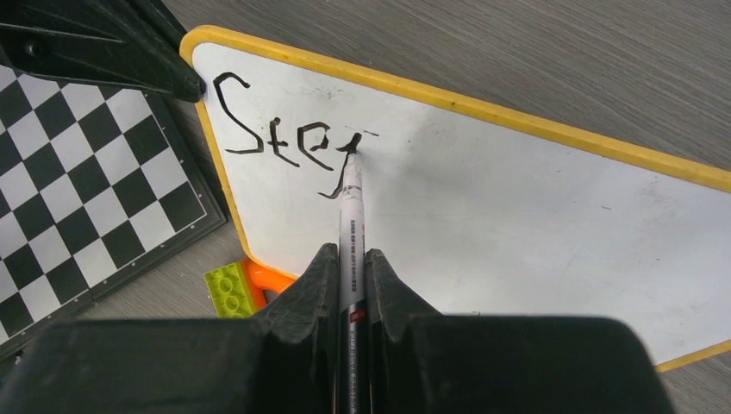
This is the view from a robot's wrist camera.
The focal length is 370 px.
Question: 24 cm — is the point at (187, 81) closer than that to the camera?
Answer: yes

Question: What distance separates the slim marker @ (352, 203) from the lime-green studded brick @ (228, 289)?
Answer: about 21.4 cm

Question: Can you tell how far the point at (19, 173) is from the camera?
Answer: about 36.1 cm

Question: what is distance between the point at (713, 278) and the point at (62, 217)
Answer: about 48.1 cm

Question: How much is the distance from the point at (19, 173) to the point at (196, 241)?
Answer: about 20.0 cm

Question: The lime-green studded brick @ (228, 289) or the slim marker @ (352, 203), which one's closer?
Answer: the slim marker

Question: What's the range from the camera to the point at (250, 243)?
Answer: about 29.0 cm

